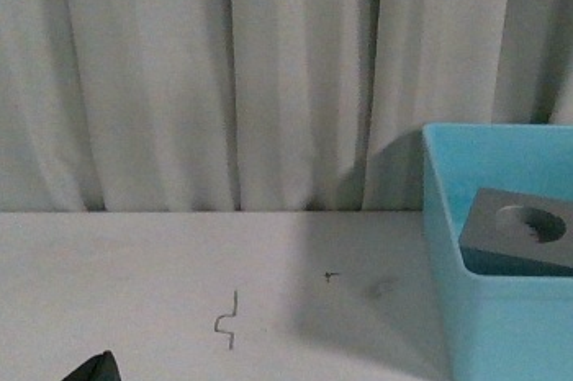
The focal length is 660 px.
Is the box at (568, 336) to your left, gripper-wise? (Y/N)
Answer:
N
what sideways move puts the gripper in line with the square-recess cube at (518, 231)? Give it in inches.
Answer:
5.6 inches right
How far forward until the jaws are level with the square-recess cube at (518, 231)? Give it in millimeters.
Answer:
334 millimeters
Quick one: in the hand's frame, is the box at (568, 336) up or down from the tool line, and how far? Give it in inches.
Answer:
7.8 inches down
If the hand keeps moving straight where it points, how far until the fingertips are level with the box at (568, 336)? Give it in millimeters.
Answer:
242 millimeters
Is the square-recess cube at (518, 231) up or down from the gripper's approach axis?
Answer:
down
